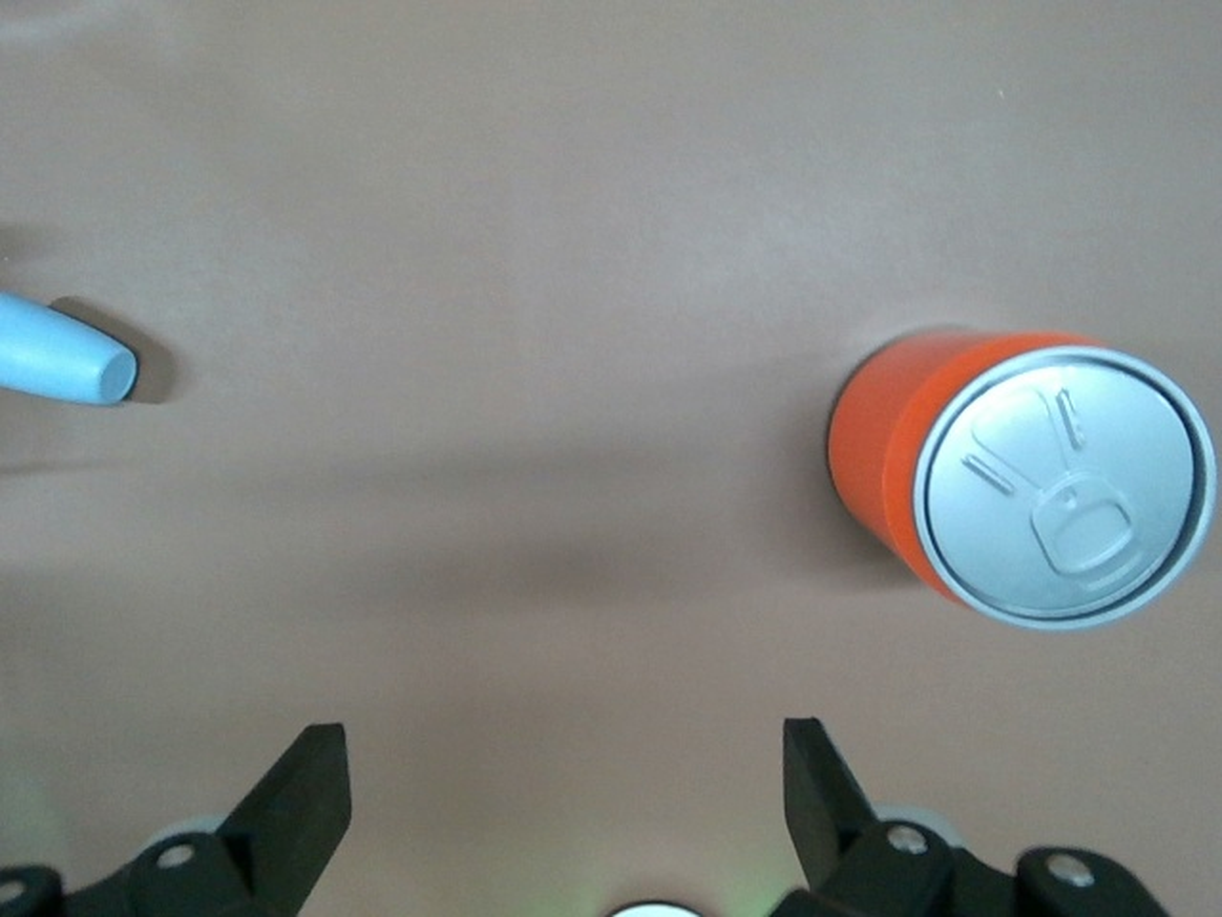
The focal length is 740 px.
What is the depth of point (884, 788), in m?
0.669
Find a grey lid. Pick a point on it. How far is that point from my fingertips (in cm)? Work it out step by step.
Where the fingertips would meet: at (567, 730), depth ≈ 16.4 cm
Grey lid: at (1066, 472), depth ≈ 41.6 cm
Ahead = object depth − fingertip depth = 41.6 − 16.4 = 25.2 cm
Right of the fingertips ≈ 26.6 cm
Down from the fingertips ≈ -5.3 cm
Distance = √(ahead² + right² + down²) = √(25.2² + 26.6² + (-5.3)²) = 37.0 cm
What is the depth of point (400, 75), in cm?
59.4
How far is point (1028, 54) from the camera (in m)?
0.552
